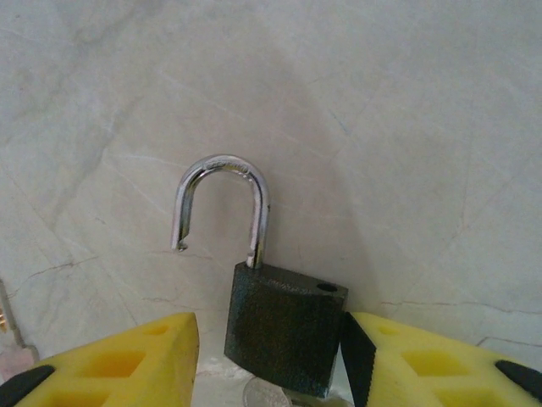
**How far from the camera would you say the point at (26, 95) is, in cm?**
13.0 centimetres

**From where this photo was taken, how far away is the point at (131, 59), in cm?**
11.2 centimetres

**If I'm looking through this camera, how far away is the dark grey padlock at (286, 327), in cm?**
8.7 centimetres

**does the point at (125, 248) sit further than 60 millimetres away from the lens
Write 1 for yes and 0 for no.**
1

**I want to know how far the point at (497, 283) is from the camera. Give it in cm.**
8.0 centimetres

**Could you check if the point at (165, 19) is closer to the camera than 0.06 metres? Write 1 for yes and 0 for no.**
0

